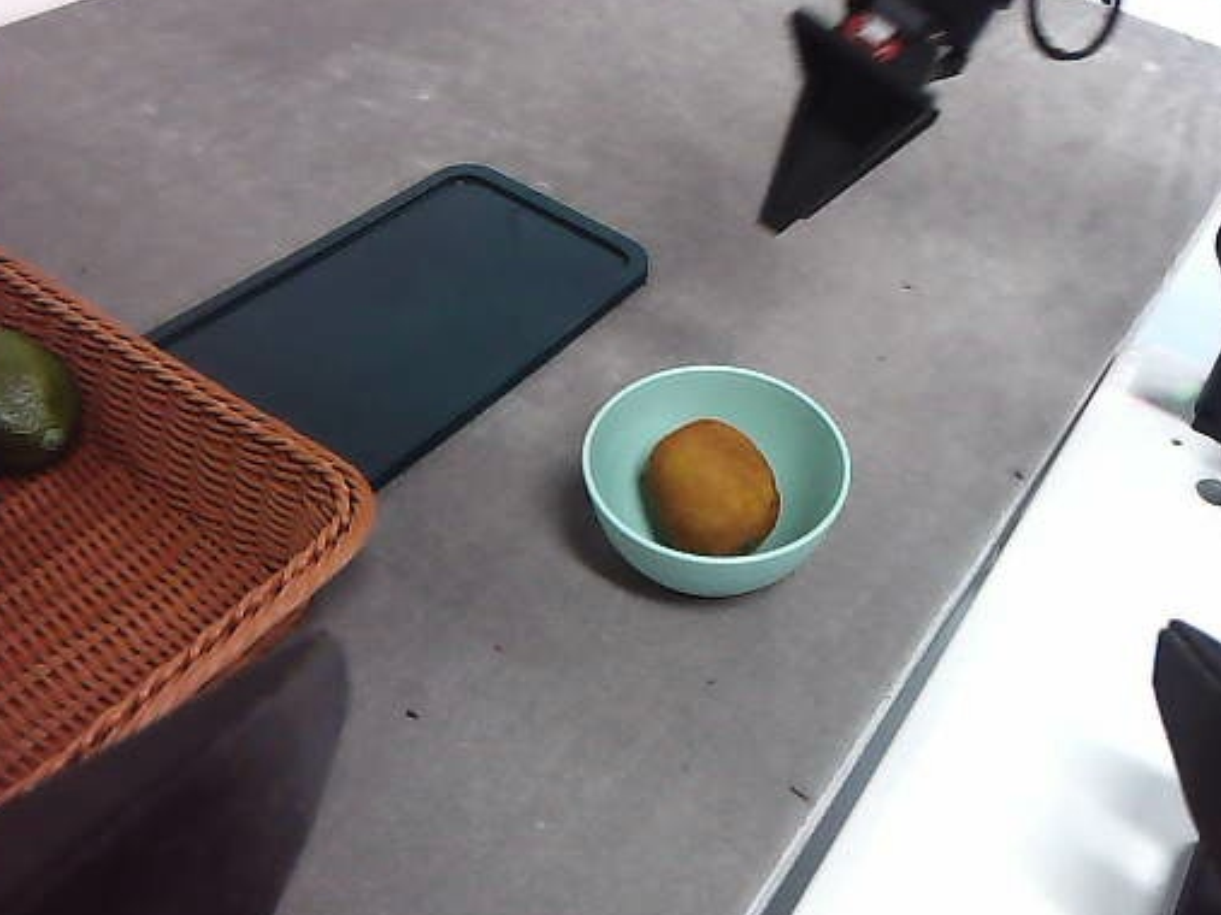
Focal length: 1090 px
Input: How wide is the orange-brown fruit @ (709, 487) from the gripper's point of view, in cm? A rough figure will do. Say it as you would aloud.
Output: Six centimetres
Input: What's the camera's distance to the desk @ (692, 32), in cm? A rough figure will do. Say it as you would aloud.
Output: Ninety centimetres
Input: From where the camera stands, is the teal bowl @ (622, 497) or the plate @ (403, 309) closer?
Output: The teal bowl
Input: Estimate how far from the lens the orange-brown fruit @ (709, 487) is. Measure in cm. A rough figure will do. Say it as you would aloud.
Output: Forty-nine centimetres
